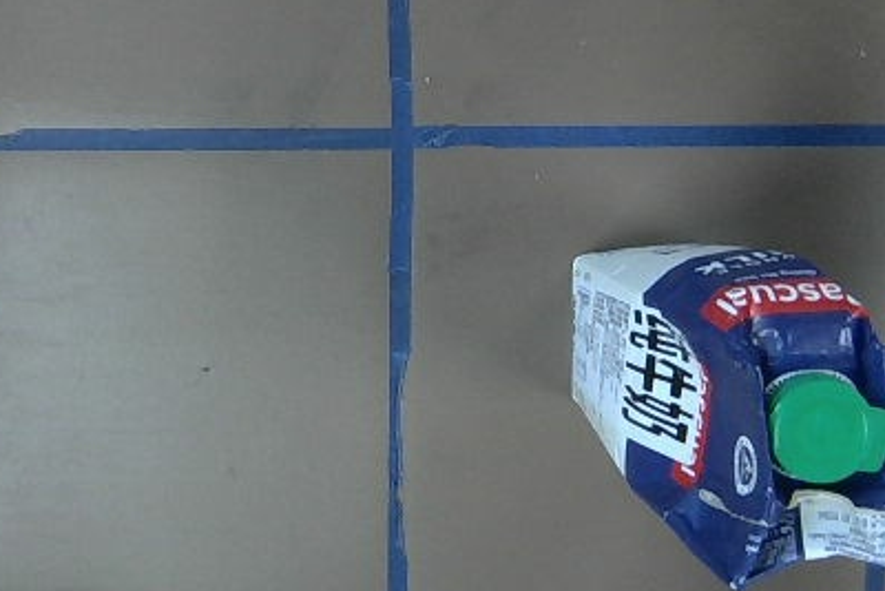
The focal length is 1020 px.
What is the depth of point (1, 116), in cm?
47.2
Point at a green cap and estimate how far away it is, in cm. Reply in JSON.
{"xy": [830, 437], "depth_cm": 30.1}
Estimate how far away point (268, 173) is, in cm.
47.8
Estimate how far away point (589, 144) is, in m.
0.48
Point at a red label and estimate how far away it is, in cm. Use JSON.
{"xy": [733, 304], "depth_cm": 32.2}
